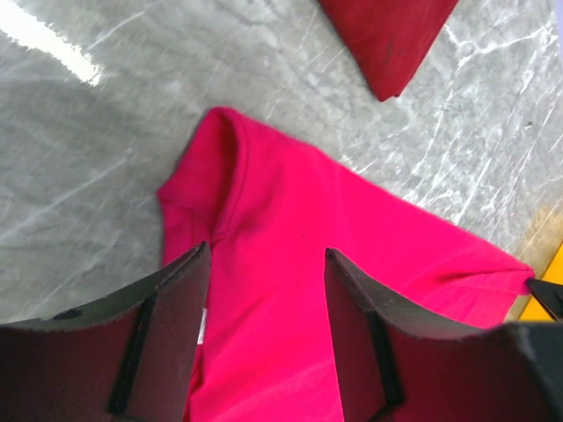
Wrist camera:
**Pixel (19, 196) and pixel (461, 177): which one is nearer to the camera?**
Pixel (19, 196)

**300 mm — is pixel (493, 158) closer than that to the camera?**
No

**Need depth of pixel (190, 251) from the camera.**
134 mm

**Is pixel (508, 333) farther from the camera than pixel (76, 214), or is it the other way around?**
Pixel (76, 214)

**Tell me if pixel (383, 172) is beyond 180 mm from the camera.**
Yes

